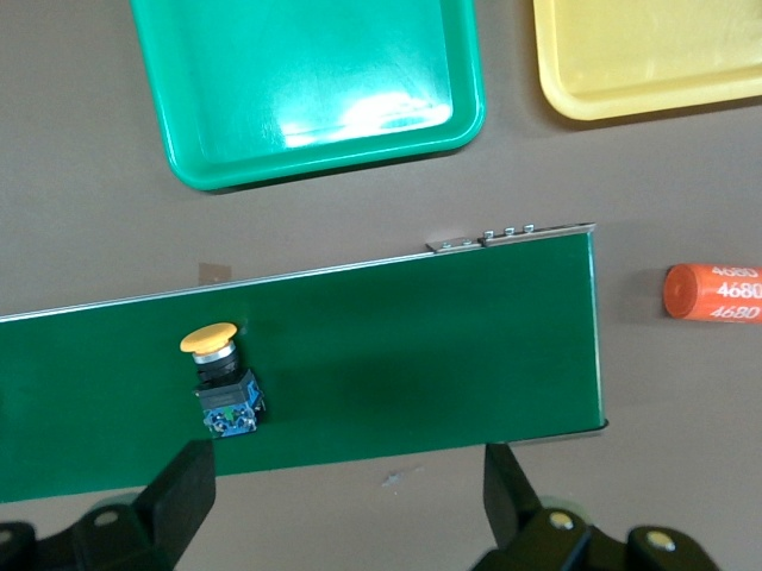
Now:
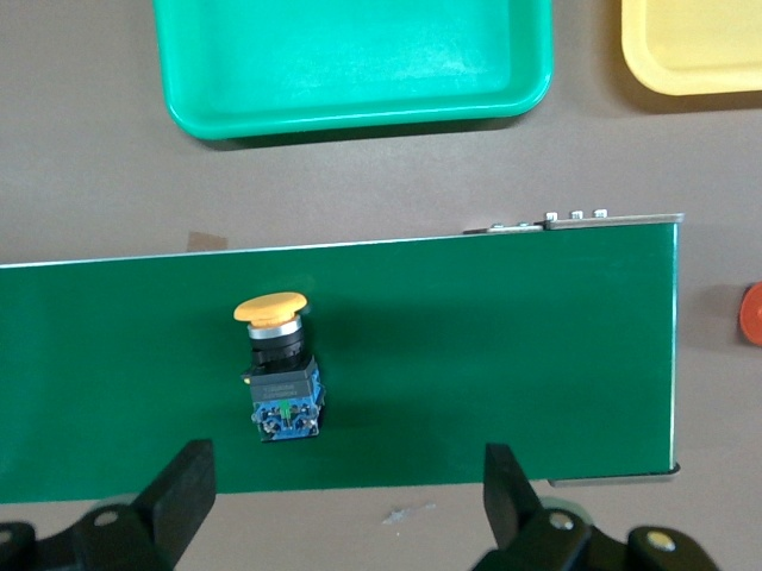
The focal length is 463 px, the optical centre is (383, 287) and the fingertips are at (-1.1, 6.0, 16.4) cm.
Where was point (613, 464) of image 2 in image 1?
[551, 426]
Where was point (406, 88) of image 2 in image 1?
[366, 130]
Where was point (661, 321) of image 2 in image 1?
[582, 313]
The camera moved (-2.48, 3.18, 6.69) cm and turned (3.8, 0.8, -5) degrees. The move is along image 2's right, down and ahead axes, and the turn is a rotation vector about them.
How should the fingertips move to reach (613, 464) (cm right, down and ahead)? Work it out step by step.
Match in image 1: (551, 426)
Lens distortion: small
Corrected for the turn = (551, 426) rotated by (-3.8, -0.8, 5) degrees = (533, 474)
Parallax in x = 533 − 613 = -80 px
Pixels from centre = 533 − 383 = 150 px
Depth = (focal length × move right − pixels from centre × move ahead) ÷ parallax = (463 × (-2.48) − 150 × 6.69) ÷ (-80) = (-1148.24 − 1003.5) ÷ (-80) = -2151.74 ÷ (-80) = 26.9 cm
Right of the camera ≈ 13.5 cm
Down from the camera ≈ 10.4 cm
From the fingertips = (right, down, depth) − fingertips = (13.5, 10.4, 26.9) − (-1.1, 6.0, 16.4) = (14.6, 4.4, 10.5) cm
Between the fingers? no
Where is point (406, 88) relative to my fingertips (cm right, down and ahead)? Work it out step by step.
Match in image 1: (366, 130)
Lens distortion: small
Corrected for the turn = (366, 130) rotated by (-3.8, -0.8, 5) degrees = (372, 162)
Parallax in y = 162 − 88 = 74 px
Pixels from centre = 162 − 287 = -125 px
Depth = (focal length × move down − pixels from centre × move ahead) ÷ parallax = (463 × 3.18 − (-125) × 6.69) ÷ 74 = (1472.34 − (-836.25)) ÷ 74 = 2308.59 ÷ 74 = 31.2 cm
Right of the camera = (x − centre x) × depth ÷ focal length = (406 − 383) × 31.2 ÷ 463 = 1.5 cm
Down from the camera = (y − centre y) × depth ÷ focal length = (88 − 287) × 31.2 ÷ 463 = -13.4 cm
From the fingertips = (right, down, depth) − fingertips = (1.5, -13.4, 31.2) − (-1.1, 6.0, 16.4) = (2.6, -19.4, 14.8) cm
Between the fingers? no
